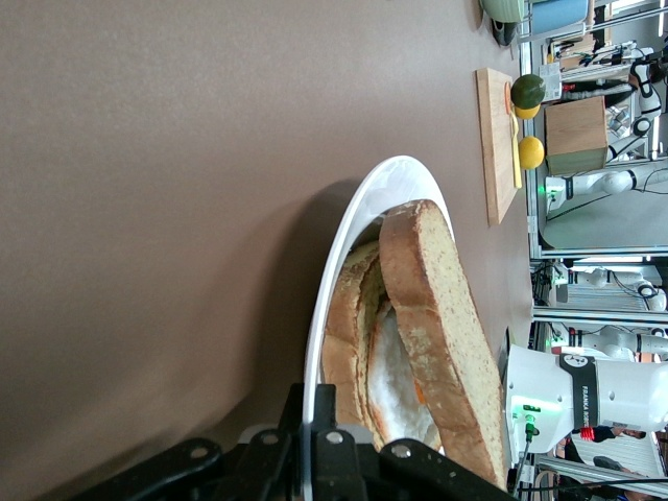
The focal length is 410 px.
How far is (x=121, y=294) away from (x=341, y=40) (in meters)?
0.187

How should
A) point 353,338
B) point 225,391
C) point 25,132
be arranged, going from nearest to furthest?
point 25,132 < point 225,391 < point 353,338

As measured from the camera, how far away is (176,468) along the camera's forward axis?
10.2 cm

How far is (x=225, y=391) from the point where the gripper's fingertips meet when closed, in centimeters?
3.8

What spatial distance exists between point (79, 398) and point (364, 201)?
5.18 inches

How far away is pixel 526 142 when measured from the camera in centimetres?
94.3

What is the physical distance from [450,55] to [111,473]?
1.575 feet

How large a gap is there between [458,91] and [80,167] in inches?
18.37

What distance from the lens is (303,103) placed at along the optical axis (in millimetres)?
192

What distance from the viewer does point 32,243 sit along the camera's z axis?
0.306 ft

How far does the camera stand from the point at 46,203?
0.096 meters

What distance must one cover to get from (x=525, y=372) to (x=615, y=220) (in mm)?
1882

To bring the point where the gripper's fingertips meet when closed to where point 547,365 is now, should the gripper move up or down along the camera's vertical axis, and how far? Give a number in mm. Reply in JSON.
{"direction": "down", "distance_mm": 132}

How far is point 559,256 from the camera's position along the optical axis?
5.969ft

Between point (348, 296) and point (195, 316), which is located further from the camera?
point (348, 296)

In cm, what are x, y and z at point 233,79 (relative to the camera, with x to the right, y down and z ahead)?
(-3.9, -6.6, 15.2)

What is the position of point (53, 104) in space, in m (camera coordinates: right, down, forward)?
(-0.069, -0.037, 0.098)

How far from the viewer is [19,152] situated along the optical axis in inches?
3.60

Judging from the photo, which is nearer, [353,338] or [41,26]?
[41,26]

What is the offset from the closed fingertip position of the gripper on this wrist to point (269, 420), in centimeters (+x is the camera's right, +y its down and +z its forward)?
(-1.8, 0.6, 0.2)

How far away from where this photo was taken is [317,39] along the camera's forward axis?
0.205 m

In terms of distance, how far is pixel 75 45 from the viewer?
4.04 inches

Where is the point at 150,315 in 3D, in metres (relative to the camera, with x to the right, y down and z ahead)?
(-0.055, 0.018, 0.120)

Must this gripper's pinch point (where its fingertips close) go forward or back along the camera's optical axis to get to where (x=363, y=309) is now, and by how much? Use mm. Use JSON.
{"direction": "forward", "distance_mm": 23}

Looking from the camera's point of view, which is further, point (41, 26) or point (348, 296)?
point (348, 296)

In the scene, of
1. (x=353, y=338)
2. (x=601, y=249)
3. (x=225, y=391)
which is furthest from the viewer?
(x=601, y=249)

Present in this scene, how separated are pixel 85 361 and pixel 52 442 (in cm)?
1.9
